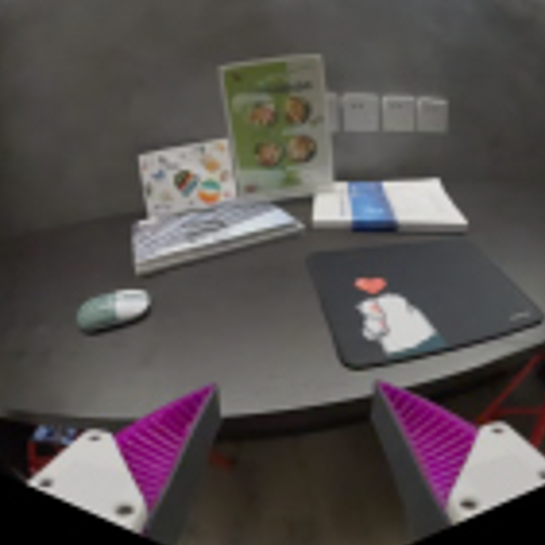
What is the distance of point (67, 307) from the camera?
45.3 cm

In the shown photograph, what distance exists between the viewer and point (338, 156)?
775mm

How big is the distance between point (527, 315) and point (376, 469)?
40.14 inches

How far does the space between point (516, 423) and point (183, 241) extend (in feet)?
4.72

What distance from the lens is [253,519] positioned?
0.95 meters

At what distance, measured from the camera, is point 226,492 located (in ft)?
3.46

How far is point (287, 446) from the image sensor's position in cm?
123.2

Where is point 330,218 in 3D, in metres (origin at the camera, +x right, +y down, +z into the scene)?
(0.104, -0.097, 0.599)

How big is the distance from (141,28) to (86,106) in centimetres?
22.5

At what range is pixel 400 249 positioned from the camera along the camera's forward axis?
0.53 metres

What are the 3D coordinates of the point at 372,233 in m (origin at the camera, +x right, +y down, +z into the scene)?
(0.181, -0.069, 0.589)

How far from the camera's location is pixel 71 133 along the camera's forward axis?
2.210 ft

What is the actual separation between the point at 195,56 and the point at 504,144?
2.922 ft

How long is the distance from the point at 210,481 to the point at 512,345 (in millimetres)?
1185

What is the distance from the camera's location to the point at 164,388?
0.32 m

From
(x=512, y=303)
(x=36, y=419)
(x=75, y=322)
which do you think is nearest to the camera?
(x=36, y=419)

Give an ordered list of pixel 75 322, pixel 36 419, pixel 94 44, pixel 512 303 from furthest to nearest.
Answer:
1. pixel 94 44
2. pixel 75 322
3. pixel 512 303
4. pixel 36 419

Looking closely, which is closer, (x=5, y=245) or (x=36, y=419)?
(x=36, y=419)

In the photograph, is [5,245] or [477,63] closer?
[477,63]

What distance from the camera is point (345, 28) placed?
620 millimetres

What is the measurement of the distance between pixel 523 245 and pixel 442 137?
0.41 m

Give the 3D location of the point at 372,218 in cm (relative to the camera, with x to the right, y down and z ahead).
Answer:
(18.1, -9.7, 58.9)

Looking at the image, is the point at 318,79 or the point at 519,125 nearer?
the point at 318,79
